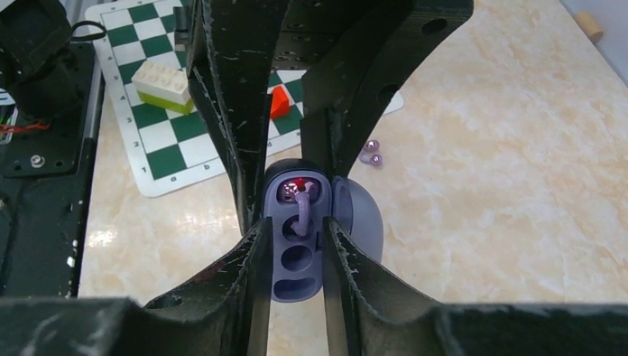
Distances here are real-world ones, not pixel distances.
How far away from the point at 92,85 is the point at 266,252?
0.46 metres

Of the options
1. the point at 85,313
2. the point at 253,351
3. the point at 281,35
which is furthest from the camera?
the point at 281,35

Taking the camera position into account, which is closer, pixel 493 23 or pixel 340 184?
pixel 340 184

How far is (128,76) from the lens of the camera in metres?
0.49

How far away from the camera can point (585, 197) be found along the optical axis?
449mm

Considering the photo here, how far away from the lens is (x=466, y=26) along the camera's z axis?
0.59m

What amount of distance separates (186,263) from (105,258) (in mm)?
78

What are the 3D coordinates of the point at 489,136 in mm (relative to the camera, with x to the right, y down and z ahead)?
(217, -51, 484)

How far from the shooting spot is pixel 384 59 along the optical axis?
0.413 feet

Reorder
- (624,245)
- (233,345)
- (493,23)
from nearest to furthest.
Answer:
(233,345) < (624,245) < (493,23)

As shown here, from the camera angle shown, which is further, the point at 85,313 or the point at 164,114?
the point at 164,114

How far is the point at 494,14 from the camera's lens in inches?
24.15

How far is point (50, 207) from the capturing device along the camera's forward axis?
15.32 inches

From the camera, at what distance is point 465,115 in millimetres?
499

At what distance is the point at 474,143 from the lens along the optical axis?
47.8cm

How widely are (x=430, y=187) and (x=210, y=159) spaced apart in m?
0.25

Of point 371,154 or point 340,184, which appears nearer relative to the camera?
point 340,184

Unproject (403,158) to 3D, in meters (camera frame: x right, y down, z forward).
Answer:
(0.105, -0.023, 0.458)

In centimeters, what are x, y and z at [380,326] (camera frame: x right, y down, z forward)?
(0.9, 1.9, 5.2)

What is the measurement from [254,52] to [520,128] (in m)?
0.47

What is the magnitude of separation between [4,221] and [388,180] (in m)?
0.39

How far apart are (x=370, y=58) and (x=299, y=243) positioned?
75 millimetres

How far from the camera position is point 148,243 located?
38.2 cm
